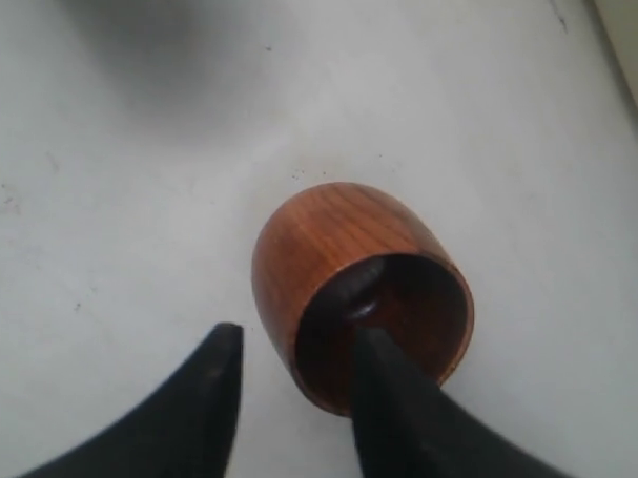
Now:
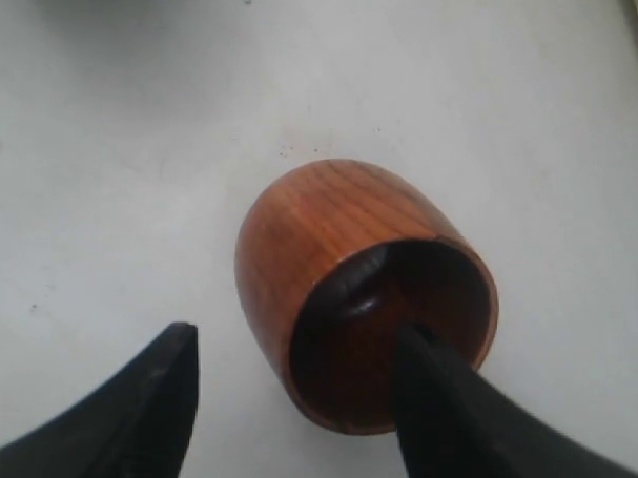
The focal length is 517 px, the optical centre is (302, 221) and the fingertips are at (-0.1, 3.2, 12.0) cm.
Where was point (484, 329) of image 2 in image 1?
[462, 331]
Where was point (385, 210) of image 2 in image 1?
[378, 228]
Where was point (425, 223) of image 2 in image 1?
[411, 240]
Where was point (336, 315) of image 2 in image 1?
[339, 316]
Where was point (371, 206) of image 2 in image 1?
[367, 224]
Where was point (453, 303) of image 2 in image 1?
[438, 308]
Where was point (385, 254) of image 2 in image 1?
[383, 265]
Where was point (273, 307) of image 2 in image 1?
[282, 307]
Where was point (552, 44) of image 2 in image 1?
[536, 76]
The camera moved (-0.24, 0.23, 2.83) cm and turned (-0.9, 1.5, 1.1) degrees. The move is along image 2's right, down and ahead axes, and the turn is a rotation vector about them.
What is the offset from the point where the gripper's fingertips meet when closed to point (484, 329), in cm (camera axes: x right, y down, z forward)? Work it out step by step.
Same point in image 1: (462, 331)
Lens distortion: small
Without the rotation = (462, 331) rotated by (0.9, -1.5, -1.1) degrees = (449, 319)
Disparity in x = 449 − 484 = -35 px
Pixels from centre = 449 − 302 = 147 px
Depth = (focal length × move right − pixels from centre × move ahead) / disparity = (517 × (-0.24) − 147 × 2.83) / (-35) = (-124.08 − 416.01) / (-35) = -540.09 / (-35) = 15.4 cm
Right of the camera = (x − centre x) × depth / focal length = (484 − 302) × 15.4 / 517 = 5.4 cm
Down from the camera = (y − centre y) × depth / focal length = (329 − 221) × 15.4 / 517 = 3.2 cm
From the fingertips = (right, down, depth) − fingertips = (5.4, 3.2, 15.4) − (-0.1, 3.2, 12.0) = (5.5, 0.0, 3.4) cm
Between the fingers? no
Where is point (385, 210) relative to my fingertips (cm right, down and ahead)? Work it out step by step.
Same point in image 1: (378, 228)
Lens distortion: small
Without the rotation = (378, 228) rotated by (0.9, -1.5, -1.1) degrees = (364, 219)
Disparity in x = 364 − 385 = -21 px
Pixels from centre = 364 − 302 = 62 px
Depth = (focal length × move right − pixels from centre × move ahead) / disparity = (517 × (-0.24) − 62 × 2.83) / (-21) = (-124.08 − 175.46) / (-21) = -299.54 / (-21) = 14.3 cm
Right of the camera = (x − centre x) × depth / focal length = (385 − 302) × 14.3 / 517 = 2.3 cm
Down from the camera = (y − centre y) × depth / focal length = (210 − 221) × 14.3 / 517 = -0.3 cm
From the fingertips = (right, down, depth) − fingertips = (2.3, -0.3, 14.3) − (-0.1, 3.2, 12.0) = (2.4, -3.5, 2.3) cm
Between the fingers? no
